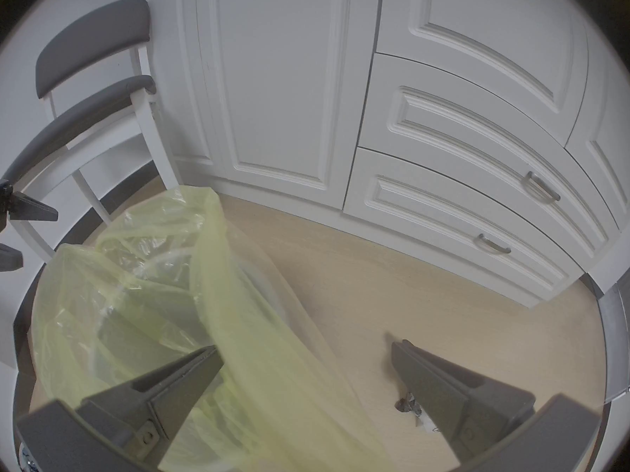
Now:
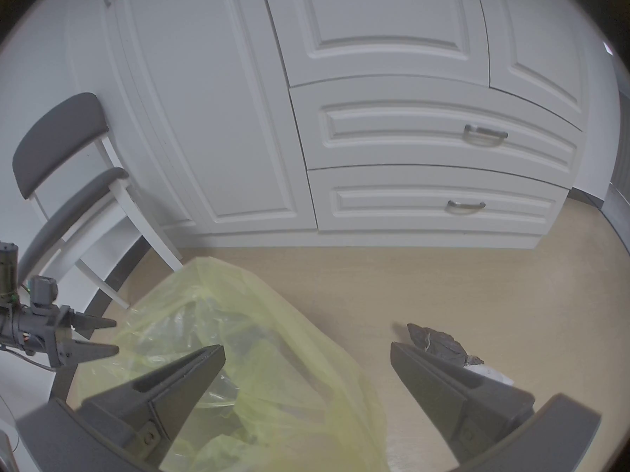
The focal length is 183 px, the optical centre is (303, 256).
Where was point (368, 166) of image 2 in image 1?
[422, 167]
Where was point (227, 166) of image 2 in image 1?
[270, 111]
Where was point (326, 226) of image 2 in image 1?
[352, 211]
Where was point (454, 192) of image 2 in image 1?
[489, 228]
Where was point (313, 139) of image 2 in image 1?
[378, 117]
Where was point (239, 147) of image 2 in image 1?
[291, 95]
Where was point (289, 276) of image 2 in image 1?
[296, 249]
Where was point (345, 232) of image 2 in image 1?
[368, 224]
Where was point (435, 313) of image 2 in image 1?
[428, 335]
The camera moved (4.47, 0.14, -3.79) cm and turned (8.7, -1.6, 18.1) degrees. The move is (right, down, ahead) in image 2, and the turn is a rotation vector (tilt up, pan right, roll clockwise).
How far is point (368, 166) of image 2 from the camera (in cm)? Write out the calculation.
Same point in image 1: (422, 167)
Lens distortion: too large to triangulate
Depth: about 36.5 cm
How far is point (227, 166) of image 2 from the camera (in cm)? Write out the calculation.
Same point in image 1: (270, 111)
Lens distortion: too large to triangulate
Depth: about 42.9 cm
